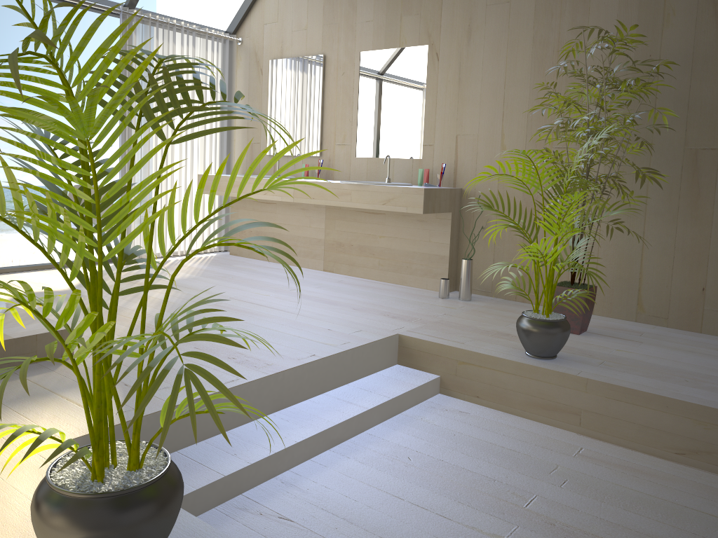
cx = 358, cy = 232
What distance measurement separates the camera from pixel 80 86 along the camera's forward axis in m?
1.18

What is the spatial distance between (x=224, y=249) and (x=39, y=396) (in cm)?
379

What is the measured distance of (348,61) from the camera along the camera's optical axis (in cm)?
519

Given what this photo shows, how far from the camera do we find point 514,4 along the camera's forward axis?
4.29m

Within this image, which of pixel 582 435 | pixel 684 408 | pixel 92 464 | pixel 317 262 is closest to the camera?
pixel 92 464

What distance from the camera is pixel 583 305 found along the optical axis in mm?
3467

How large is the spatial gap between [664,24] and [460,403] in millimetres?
2563

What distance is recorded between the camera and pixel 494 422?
2.89 metres

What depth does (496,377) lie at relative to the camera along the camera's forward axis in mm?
3034

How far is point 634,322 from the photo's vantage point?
389 cm

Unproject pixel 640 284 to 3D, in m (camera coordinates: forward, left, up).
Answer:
(3.88, -1.76, -0.33)

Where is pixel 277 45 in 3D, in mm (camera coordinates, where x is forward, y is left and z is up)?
(5681, 748, 1710)

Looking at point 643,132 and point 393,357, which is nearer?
point 393,357

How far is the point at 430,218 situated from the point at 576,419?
2.11 meters

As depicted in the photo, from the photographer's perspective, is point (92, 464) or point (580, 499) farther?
point (580, 499)

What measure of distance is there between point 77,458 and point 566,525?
1612 mm

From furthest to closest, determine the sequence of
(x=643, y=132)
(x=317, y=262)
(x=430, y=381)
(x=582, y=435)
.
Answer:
1. (x=317, y=262)
2. (x=643, y=132)
3. (x=430, y=381)
4. (x=582, y=435)

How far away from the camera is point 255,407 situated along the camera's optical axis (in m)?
2.56

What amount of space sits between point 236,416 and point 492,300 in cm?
239

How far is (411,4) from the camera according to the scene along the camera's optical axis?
479 cm

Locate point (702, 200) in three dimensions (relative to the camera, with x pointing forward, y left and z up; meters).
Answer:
(3.65, -2.02, 0.18)

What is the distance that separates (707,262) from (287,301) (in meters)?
2.57

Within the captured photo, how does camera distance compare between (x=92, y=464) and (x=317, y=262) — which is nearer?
(x=92, y=464)
